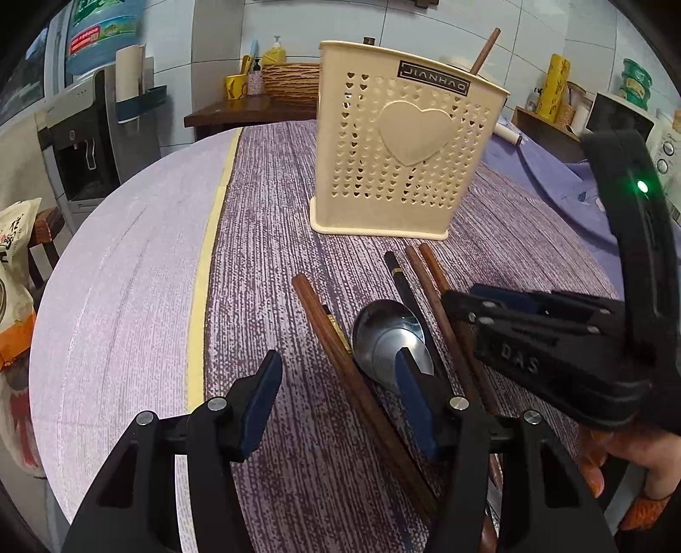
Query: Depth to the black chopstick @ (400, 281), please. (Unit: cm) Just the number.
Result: 18.6
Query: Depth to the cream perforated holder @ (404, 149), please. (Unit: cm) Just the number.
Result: 16.5
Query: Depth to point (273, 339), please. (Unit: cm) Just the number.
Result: 14.7
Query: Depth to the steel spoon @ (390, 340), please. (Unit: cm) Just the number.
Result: 13.6
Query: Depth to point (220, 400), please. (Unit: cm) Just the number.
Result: 7.2
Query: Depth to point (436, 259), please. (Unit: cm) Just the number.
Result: 21.6
